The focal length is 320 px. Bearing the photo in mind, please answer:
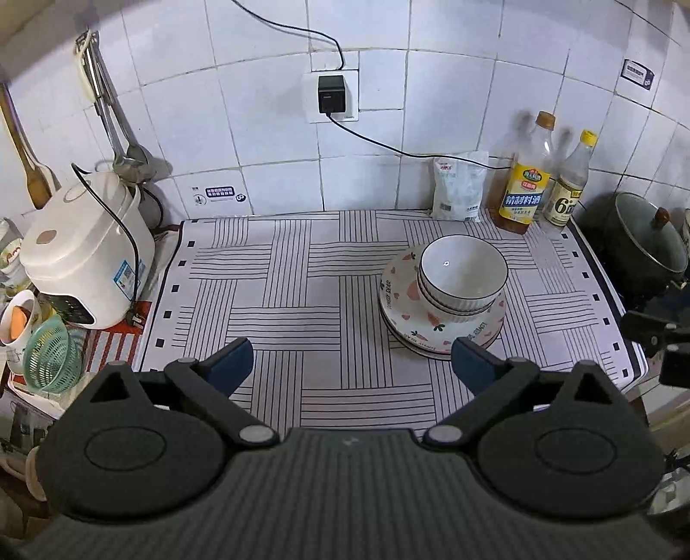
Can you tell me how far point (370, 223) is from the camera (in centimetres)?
63.7

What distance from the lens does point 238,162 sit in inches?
22.05

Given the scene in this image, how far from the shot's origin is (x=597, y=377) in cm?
6.9

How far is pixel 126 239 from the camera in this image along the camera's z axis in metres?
0.464

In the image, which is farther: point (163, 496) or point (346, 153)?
point (346, 153)

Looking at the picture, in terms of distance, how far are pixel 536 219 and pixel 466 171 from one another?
0.246 m

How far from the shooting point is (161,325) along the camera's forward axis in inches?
19.60

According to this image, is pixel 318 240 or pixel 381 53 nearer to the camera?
pixel 381 53

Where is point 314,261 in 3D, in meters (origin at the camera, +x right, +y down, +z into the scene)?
(-0.061, -0.016, 0.580)

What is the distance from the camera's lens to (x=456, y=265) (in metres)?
0.437

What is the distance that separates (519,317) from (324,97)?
46.6 centimetres

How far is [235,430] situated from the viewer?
62 mm

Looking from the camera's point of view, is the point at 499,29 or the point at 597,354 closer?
the point at 499,29

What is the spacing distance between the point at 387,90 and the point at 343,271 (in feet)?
1.049

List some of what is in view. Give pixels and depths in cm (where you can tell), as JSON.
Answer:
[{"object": "striped mat", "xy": [302, 276], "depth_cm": 55.9}, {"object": "green basket", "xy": [52, 353]}, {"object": "white bag", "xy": [459, 192], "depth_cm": 57.2}, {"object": "white rice cooker", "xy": [82, 259], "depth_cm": 36.7}]

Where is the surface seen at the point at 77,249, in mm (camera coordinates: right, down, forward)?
(-404, -30, 353)

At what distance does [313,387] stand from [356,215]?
0.357 m

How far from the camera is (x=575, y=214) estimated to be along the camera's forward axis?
26.71 inches
